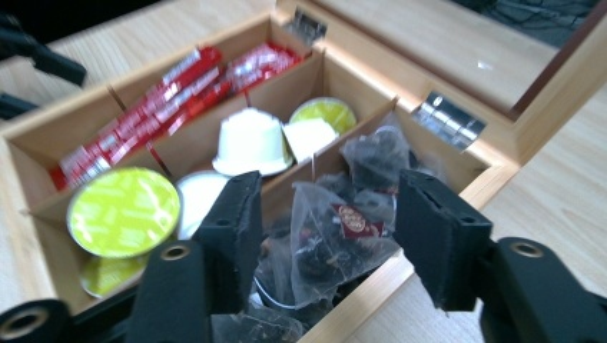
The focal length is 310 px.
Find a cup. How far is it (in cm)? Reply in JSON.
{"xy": [251, 150], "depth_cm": 18.8}
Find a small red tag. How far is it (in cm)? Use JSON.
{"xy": [357, 227], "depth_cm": 16.2}
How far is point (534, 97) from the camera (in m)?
0.156
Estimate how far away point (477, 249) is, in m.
0.070
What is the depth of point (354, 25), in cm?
22.2
